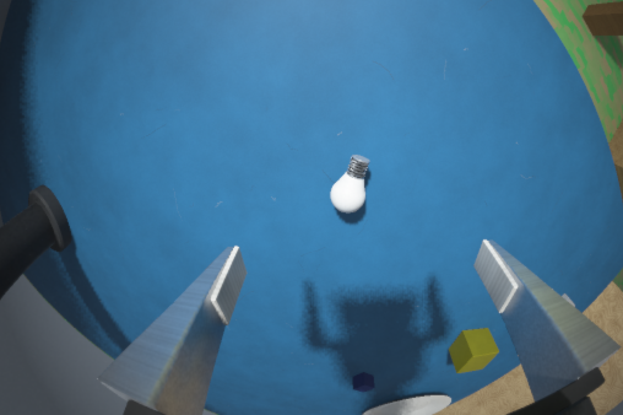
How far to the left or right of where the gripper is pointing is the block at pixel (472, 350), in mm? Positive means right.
+139
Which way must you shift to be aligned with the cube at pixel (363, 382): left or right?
right
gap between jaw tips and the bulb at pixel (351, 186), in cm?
6.7
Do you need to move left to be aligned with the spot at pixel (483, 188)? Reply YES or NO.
NO
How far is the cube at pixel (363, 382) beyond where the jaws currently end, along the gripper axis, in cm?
5.5
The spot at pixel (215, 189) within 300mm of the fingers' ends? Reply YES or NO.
YES
